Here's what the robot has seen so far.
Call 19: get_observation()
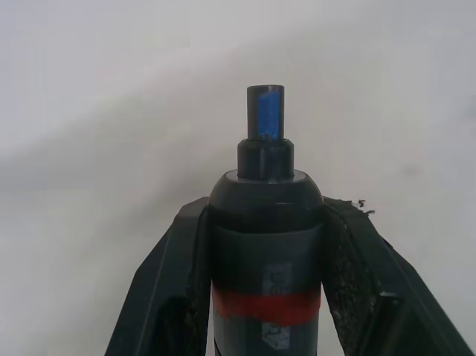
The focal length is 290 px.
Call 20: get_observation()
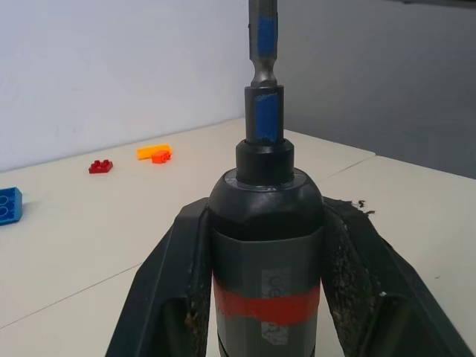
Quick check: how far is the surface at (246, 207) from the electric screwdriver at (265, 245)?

1.1 cm

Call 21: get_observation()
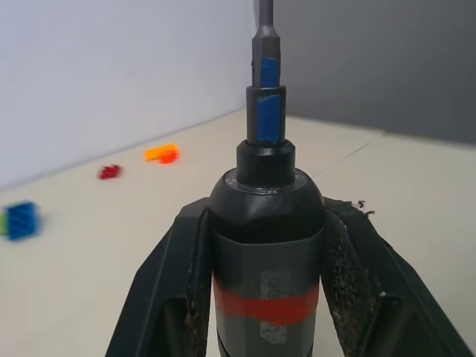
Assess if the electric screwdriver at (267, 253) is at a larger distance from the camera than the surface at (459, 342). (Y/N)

Y

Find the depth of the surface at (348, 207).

8.0 cm

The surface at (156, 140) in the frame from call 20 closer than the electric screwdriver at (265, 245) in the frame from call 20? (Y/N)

N

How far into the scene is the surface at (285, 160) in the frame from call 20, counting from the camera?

7.7 cm

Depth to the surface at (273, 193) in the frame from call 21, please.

7.5 cm

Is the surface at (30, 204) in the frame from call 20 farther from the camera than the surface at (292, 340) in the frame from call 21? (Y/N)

Y

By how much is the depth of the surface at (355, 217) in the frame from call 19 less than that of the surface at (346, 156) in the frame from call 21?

45.2 cm

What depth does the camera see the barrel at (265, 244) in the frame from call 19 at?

7.5 cm

